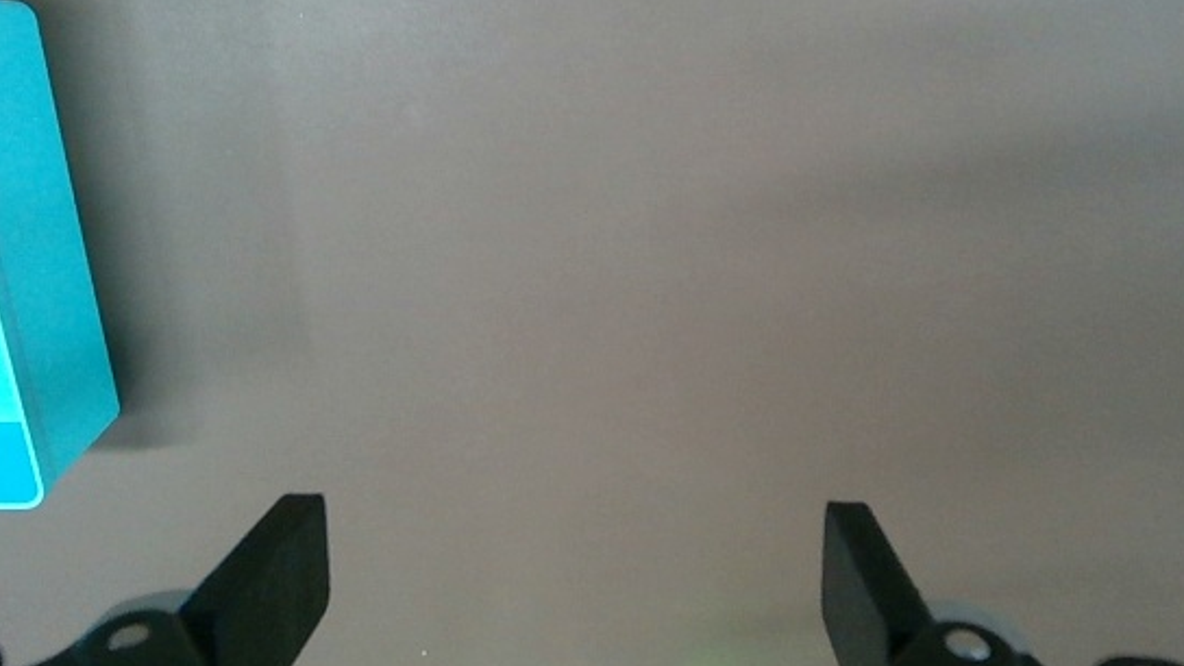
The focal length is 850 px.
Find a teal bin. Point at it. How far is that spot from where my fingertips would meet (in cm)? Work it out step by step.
Where the fingertips would meet: at (576, 550), depth: about 16.4 cm
Teal bin: at (20, 384), depth: about 51.4 cm
Forward = object depth - fingertip depth = 51.4 - 16.4 = 35.0 cm
Right of the fingertips: about -36.4 cm
Down from the fingertips: about 3.2 cm
Total distance = sqrt(forward^2 + right^2 + down^2) = sqrt(35.0^2 + (-36.4)^2 + 3.2^2) = 50.6 cm
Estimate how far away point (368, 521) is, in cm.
64.6
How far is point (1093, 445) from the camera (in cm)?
62.1
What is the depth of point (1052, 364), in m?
0.60
